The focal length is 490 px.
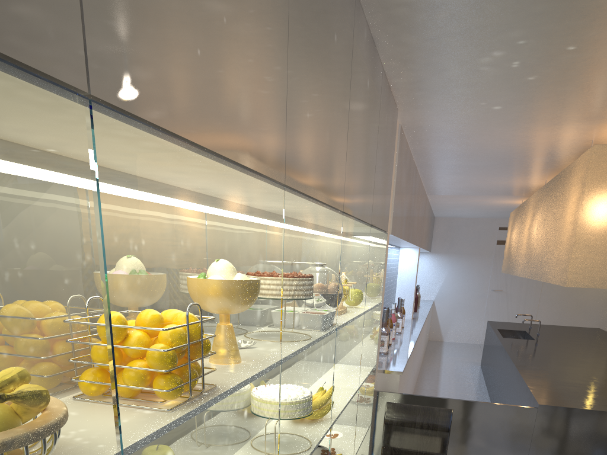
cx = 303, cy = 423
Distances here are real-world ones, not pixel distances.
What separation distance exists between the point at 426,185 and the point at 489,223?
2.30 meters

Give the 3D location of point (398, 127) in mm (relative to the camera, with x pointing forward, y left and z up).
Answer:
(1568, -306, 951)

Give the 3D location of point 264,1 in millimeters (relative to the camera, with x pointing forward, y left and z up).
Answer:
(468, 38, 405)

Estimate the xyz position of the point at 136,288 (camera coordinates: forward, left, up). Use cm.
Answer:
(33, 11, 9)

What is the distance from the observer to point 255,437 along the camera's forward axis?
594 millimetres

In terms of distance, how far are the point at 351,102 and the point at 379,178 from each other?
1.38 ft

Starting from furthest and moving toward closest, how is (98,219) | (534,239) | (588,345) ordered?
1. (588,345)
2. (534,239)
3. (98,219)

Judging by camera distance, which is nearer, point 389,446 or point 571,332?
point 389,446

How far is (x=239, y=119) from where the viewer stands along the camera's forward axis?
45cm

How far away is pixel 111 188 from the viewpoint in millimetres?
295

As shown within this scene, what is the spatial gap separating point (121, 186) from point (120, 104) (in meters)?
0.05

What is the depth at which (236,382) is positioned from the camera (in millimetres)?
516

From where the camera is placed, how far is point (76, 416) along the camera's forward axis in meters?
0.29

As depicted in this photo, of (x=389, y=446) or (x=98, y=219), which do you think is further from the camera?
(x=389, y=446)

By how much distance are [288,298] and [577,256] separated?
1343mm

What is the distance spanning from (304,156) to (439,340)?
4846 mm

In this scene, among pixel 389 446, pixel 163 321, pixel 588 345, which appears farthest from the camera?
pixel 588 345

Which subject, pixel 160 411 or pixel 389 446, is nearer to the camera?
pixel 160 411

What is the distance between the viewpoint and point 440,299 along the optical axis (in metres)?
5.11

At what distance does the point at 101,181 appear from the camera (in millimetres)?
286

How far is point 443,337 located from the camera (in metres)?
5.22

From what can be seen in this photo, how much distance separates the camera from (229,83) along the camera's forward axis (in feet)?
1.39

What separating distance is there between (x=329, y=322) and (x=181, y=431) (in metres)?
0.55
